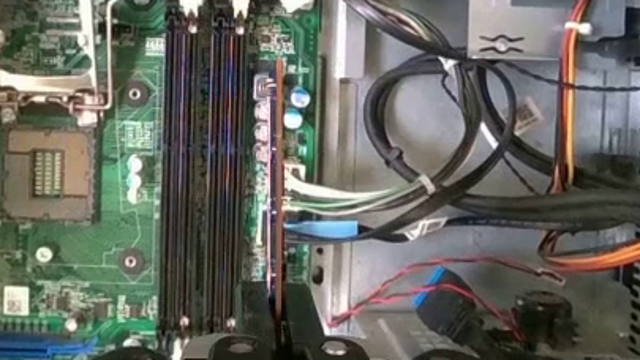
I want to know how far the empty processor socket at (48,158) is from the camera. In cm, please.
28
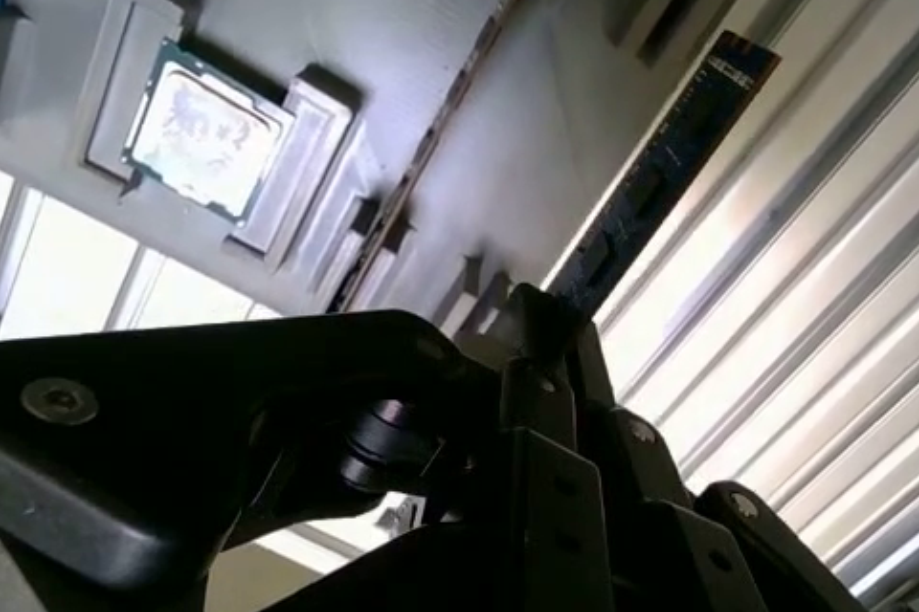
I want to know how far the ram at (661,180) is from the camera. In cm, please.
14
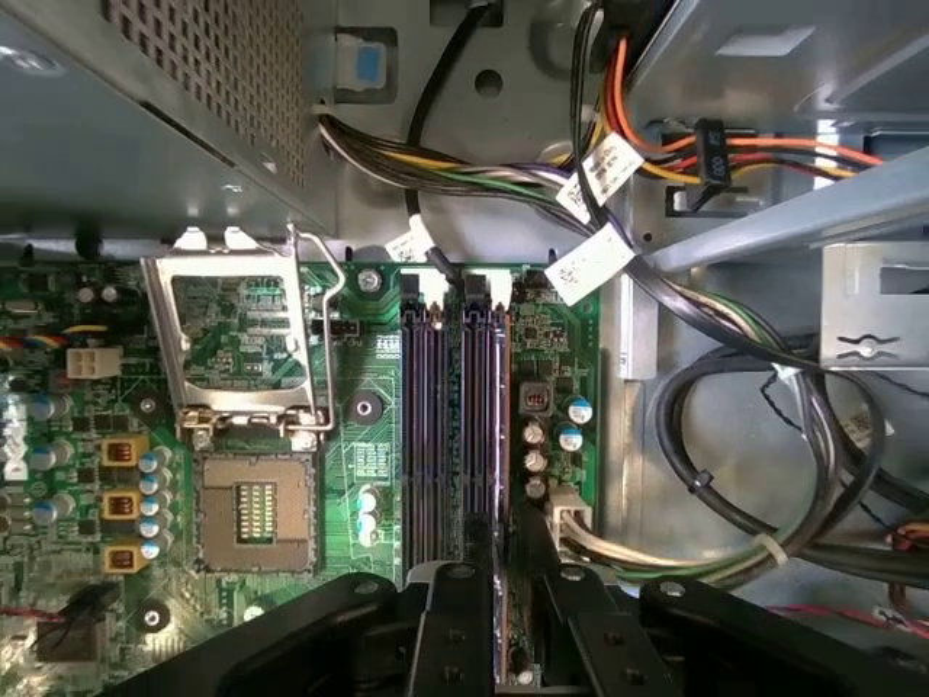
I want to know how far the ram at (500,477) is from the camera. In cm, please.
17
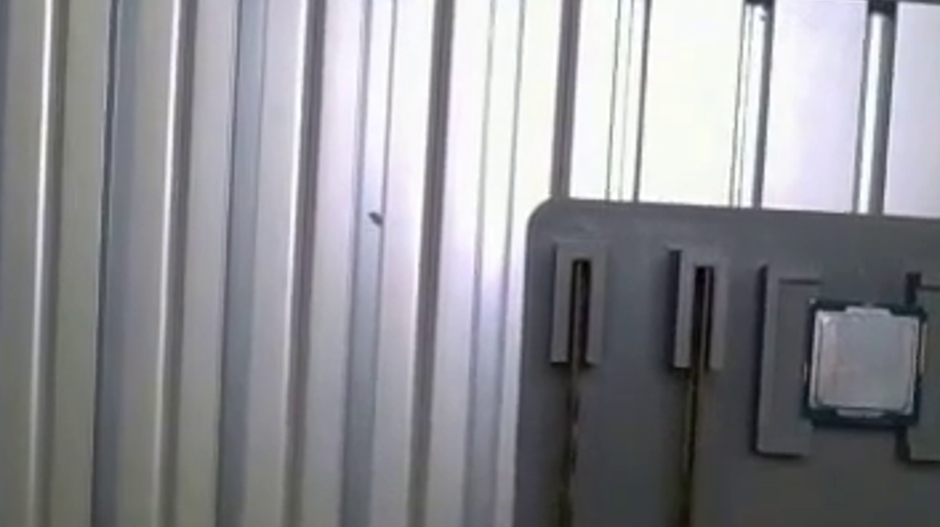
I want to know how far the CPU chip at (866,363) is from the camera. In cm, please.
32
